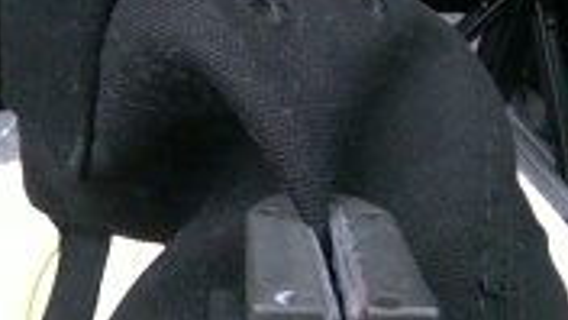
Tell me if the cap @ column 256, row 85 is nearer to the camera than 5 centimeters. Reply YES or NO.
NO.
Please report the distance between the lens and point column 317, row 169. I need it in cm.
Maybe 10.5 centimeters.
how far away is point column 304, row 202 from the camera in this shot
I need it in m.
Around 0.104 meters.
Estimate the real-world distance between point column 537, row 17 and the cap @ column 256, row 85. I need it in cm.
~160.9 centimeters
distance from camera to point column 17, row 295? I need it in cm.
About 48.8 centimeters.
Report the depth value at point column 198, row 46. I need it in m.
Point column 198, row 46 sits about 0.110 meters away.
